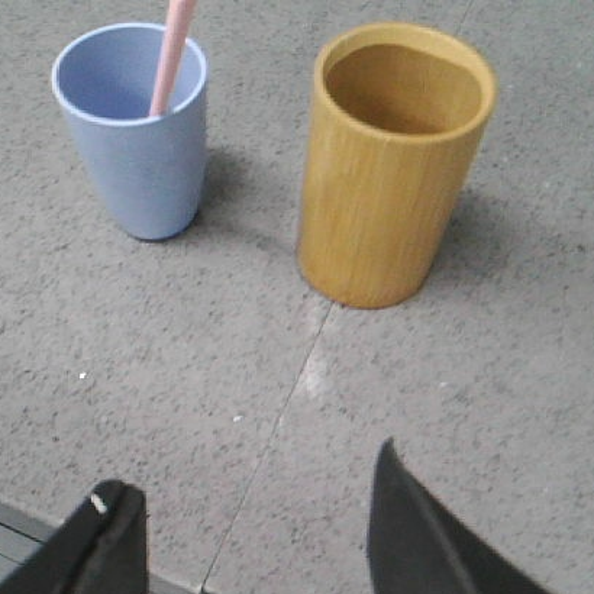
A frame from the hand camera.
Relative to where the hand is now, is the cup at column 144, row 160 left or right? Left
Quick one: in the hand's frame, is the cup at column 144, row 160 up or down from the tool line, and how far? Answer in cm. Up 2.5 cm
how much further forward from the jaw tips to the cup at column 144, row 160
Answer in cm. 27.2 cm
